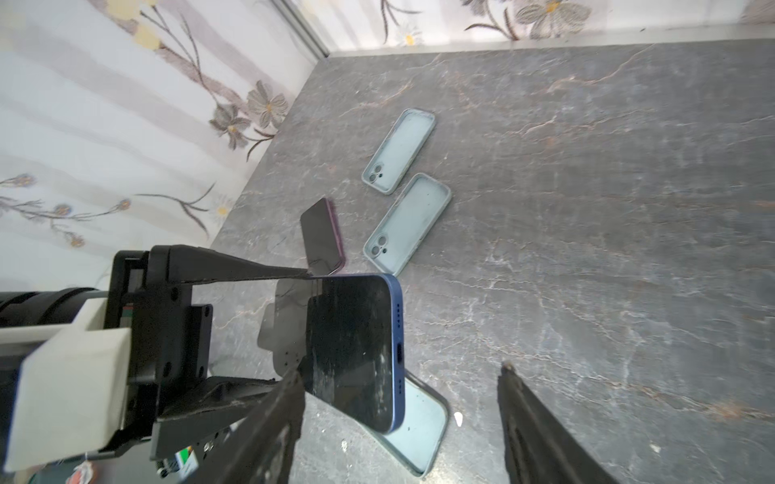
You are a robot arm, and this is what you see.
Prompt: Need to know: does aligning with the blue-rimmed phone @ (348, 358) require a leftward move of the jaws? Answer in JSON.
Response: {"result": true}

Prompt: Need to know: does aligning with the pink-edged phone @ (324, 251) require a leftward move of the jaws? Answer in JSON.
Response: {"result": true}

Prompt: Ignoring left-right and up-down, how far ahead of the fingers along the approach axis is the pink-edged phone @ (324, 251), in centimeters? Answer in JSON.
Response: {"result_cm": 34.8}

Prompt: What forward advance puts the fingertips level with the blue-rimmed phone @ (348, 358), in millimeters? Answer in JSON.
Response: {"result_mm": 42}

